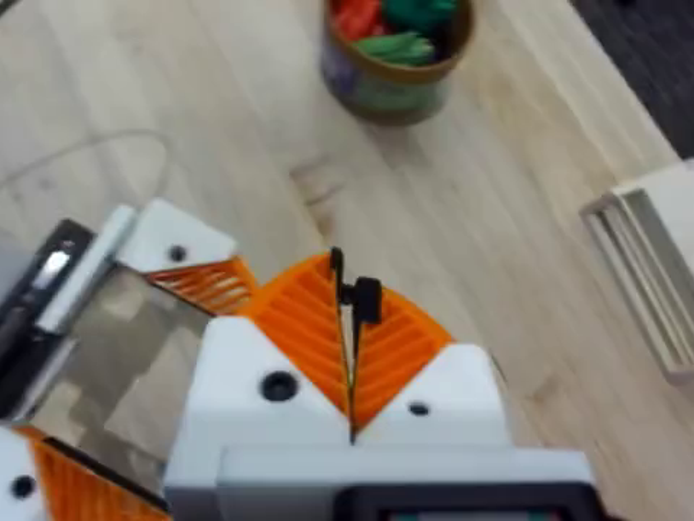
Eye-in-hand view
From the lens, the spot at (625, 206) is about 50.5 centimetres away.
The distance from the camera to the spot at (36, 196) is 45.7 centimetres.
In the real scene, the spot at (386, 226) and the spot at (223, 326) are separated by 35.8 centimetres, point to point.
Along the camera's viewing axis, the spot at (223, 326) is 15.8 centimetres out.
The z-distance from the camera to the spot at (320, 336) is 16.6 centimetres.
